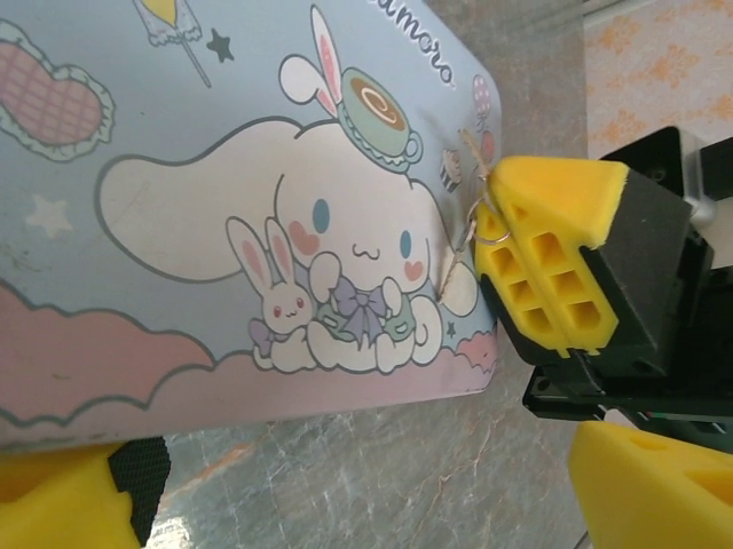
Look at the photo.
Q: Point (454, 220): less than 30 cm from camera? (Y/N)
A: Y
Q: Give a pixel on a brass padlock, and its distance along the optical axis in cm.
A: I can't spot any brass padlock.
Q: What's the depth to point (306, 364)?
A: 10.1 cm from the camera.
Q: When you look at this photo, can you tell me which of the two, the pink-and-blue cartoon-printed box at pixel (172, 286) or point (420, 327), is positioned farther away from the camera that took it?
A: I'd go with point (420, 327).
